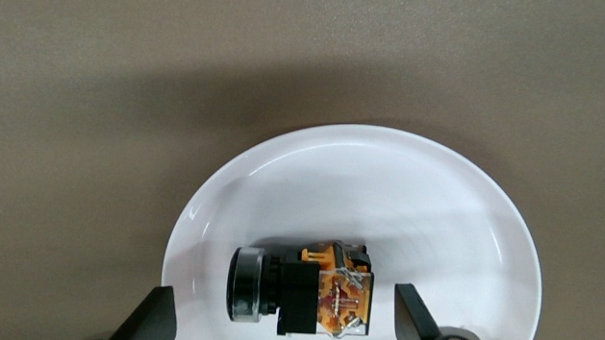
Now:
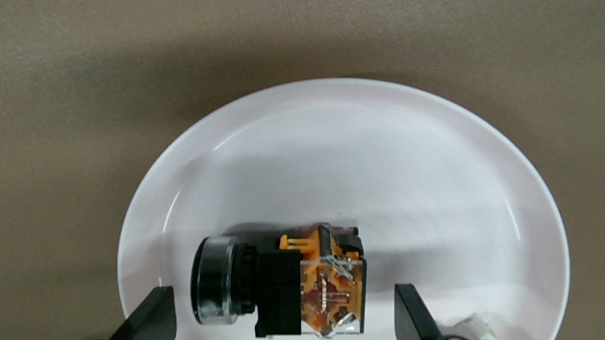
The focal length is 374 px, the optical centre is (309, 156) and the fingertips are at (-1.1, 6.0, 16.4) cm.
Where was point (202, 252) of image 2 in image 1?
[237, 260]
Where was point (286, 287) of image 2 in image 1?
[306, 292]
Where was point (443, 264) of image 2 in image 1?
[436, 279]
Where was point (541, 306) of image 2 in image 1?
[519, 320]
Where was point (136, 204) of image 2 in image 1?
[184, 217]
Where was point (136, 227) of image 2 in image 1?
[180, 237]
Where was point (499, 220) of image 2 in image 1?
[485, 245]
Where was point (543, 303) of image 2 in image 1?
[520, 317]
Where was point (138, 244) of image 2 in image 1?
[181, 251]
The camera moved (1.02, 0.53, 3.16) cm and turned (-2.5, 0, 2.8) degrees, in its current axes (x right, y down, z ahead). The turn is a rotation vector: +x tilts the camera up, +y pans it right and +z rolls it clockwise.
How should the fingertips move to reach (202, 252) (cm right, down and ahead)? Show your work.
Same point in image 1: (237, 260)
Lens distortion: small
With the camera's turn undone = (237, 260) rotated by (2.5, 0, -2.8) degrees = (243, 246)
Shift in x = 243 - 202 = 41 px
Pixels from centre = 243 - 309 = -66 px
Depth = (focal length × move right - pixels from centre × move ahead) / shift = (374 × 1.02 - (-66) × 3.16) / 41 = (381.48 - (-208.56)) / 41 = 590.04 / 41 = 14.4 cm
Right of the camera = (x - centre x) × depth / focal length = (202 - 309) × 14.4 / 374 = -4.1 cm
Down from the camera = (y - centre y) × depth / focal length = (252 - 156) × 14.4 / 374 = 3.7 cm
Offset = (right, down, depth) - fingertips = (-4.1, 3.7, 14.4) - (-1.1, 6.0, 16.4) = (-3.0, -2.3, -2.0) cm
If I closed now, would that point be between the fingertips? no
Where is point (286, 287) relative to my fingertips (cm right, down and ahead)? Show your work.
Same point in image 1: (306, 292)
Lens distortion: small
With the camera's turn undone = (306, 292) rotated by (2.5, 0, -2.8) degrees = (312, 274)
Shift in x = 312 - 286 = 26 px
Pixels from centre = 312 - 309 = 3 px
Depth = (focal length × move right - pixels from centre × move ahead) / shift = (374 × 1.02 - 3 × 3.16) / 26 = (381.48 - 9.48) / 26 = 372 / 26 = 14.3 cm
Right of the camera = (x - centre x) × depth / focal length = (286 - 309) × 14.3 / 374 = -0.9 cm
Down from the camera = (y - centre y) × depth / focal length = (287 - 156) × 14.3 / 374 = 5.0 cm
Offset = (right, down, depth) - fingertips = (-0.9, 5.0, 14.3) - (-1.1, 6.0, 16.4) = (0.2, -1.0, -2.1) cm
If I closed now, would that point be between the fingertips? maybe
